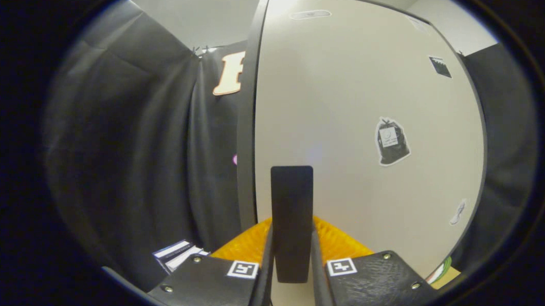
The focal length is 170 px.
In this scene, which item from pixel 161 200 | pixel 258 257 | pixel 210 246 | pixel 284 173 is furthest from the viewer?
pixel 210 246

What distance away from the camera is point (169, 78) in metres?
0.595

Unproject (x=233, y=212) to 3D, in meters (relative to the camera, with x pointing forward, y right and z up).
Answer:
(0.754, -0.194, -0.329)

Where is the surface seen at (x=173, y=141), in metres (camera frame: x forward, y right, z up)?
(0.675, -0.455, 0.058)

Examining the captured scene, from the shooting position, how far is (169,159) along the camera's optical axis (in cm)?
65.2

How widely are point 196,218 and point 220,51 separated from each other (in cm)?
103.6

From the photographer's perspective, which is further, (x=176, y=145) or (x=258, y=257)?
(x=176, y=145)

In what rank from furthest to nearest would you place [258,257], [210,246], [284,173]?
1. [210,246]
2. [284,173]
3. [258,257]

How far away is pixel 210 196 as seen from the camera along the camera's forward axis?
0.753m

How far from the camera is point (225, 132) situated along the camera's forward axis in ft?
2.550

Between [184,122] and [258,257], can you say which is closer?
[258,257]

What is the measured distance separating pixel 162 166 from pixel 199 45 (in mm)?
825

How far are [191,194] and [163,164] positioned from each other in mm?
229

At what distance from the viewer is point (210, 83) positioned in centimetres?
77.5

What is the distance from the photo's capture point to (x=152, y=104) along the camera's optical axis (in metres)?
0.538

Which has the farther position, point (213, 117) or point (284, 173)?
point (213, 117)

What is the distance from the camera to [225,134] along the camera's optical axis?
0.777 m

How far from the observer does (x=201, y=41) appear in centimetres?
75.8

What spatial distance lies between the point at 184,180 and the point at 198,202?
0.135 metres

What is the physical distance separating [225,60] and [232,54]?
0.053 metres

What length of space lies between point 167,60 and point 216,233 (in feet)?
3.201

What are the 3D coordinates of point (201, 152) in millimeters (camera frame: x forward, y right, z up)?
(771, -348, 4)

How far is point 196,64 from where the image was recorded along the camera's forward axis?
749 mm
